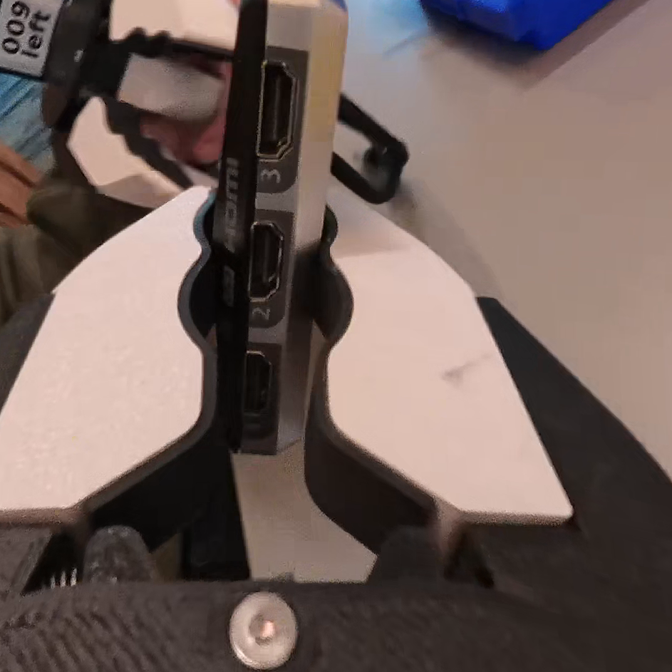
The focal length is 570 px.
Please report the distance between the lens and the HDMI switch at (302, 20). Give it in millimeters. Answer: Close to 80 millimeters.
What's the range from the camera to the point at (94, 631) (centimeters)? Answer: It's about 5 centimeters away.
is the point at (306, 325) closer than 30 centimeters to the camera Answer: Yes
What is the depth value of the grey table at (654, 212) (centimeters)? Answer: Depth: 30 centimeters.
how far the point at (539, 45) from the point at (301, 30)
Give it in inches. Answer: I get 15 inches.
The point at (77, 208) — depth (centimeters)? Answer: 35 centimeters from the camera.
